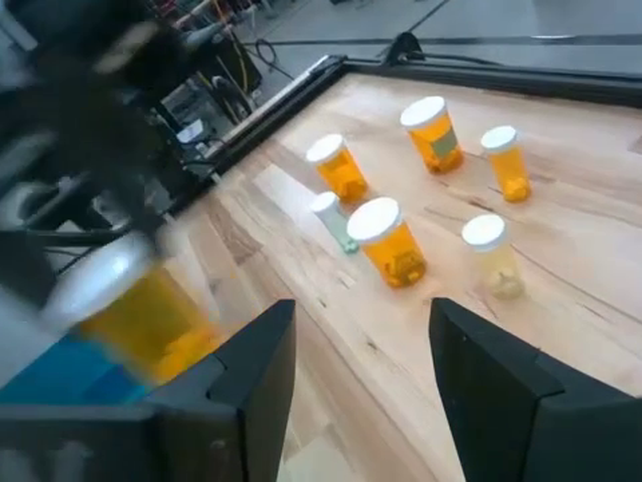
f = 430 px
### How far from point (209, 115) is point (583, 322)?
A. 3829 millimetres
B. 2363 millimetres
A

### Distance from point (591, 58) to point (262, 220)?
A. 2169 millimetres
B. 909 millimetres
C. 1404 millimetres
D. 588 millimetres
A

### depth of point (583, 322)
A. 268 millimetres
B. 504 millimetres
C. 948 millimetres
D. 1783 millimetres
A

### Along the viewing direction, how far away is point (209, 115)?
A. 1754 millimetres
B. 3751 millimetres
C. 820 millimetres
B

